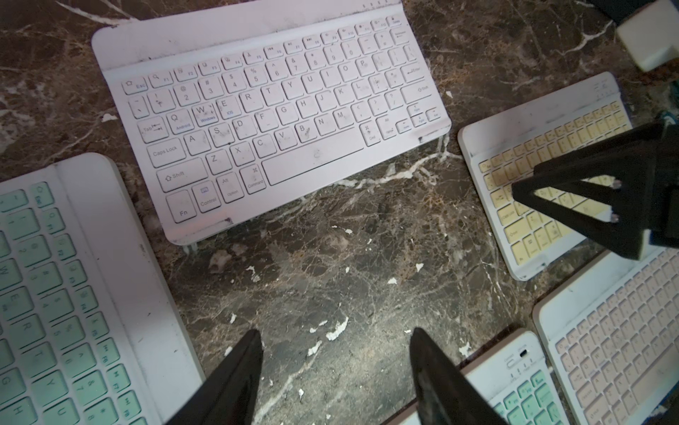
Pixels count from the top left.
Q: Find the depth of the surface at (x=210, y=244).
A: The depth at the surface at (x=210, y=244) is 17.2 centimeters.
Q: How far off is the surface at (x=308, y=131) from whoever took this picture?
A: The distance from the camera to the surface at (x=308, y=131) comes out to 19.2 centimeters.
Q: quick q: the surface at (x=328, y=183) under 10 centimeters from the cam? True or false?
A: False.
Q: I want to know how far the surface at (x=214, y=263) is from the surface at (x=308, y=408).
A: The distance from the surface at (x=214, y=263) to the surface at (x=308, y=408) is 12.0 centimeters.
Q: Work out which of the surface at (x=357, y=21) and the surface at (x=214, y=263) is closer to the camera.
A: Depth-wise, of the surface at (x=357, y=21) and the surface at (x=214, y=263), the nearer is the surface at (x=214, y=263).
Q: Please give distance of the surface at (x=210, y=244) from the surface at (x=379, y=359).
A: The real-world distance between the surface at (x=210, y=244) and the surface at (x=379, y=359) is approximately 15.5 centimeters.
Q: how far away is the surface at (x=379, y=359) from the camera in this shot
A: The estimated depth of the surface at (x=379, y=359) from the camera is 19.0 centimeters.
